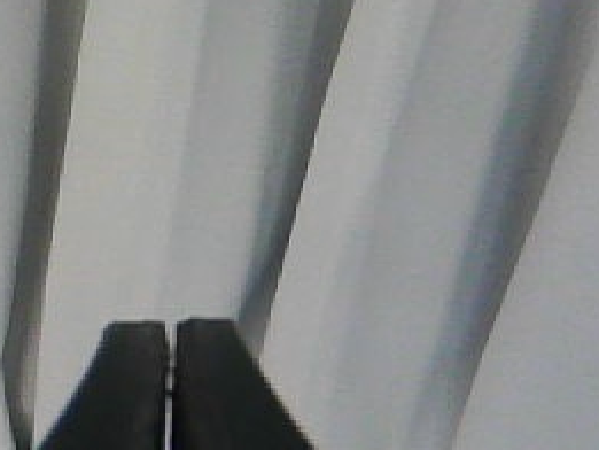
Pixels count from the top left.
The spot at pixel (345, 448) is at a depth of 0.692 m.
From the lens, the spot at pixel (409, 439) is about 0.694 m away.
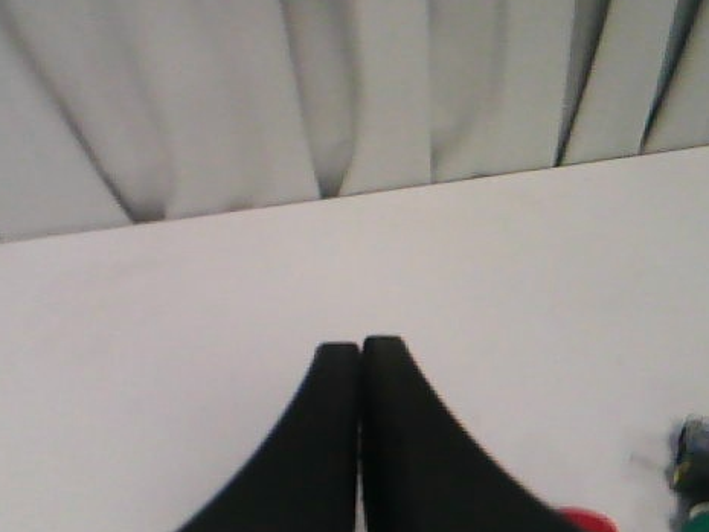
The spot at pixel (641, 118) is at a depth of 0.655 m.
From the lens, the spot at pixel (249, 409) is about 0.508 m away.
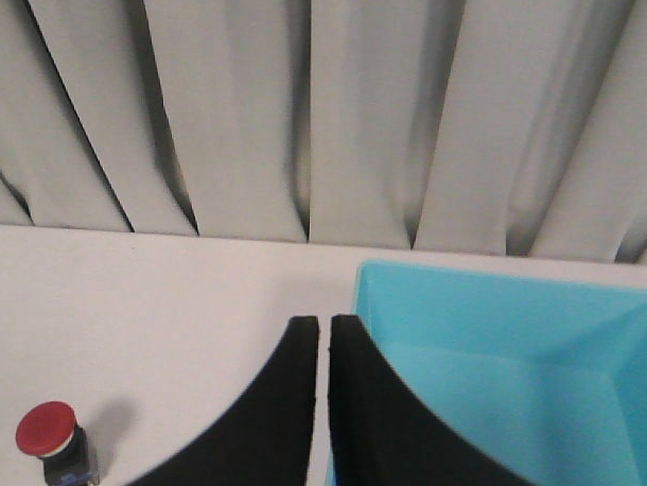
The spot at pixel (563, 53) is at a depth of 0.404 m.
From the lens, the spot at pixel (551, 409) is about 0.467 m away.
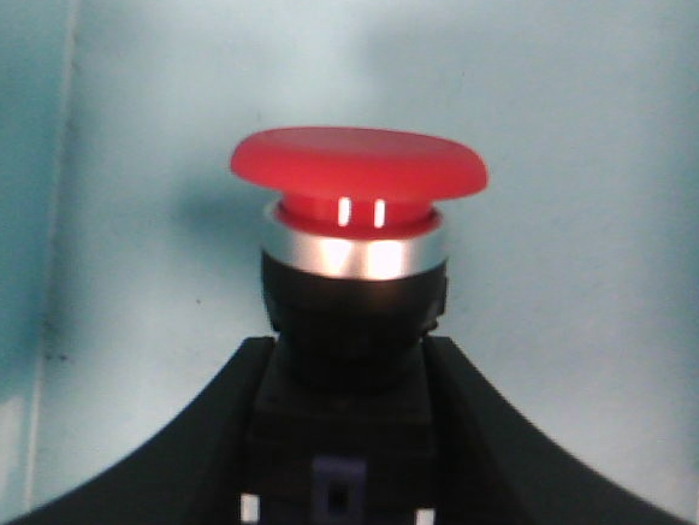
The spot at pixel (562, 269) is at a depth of 0.178 m.
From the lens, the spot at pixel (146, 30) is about 0.166 m away.
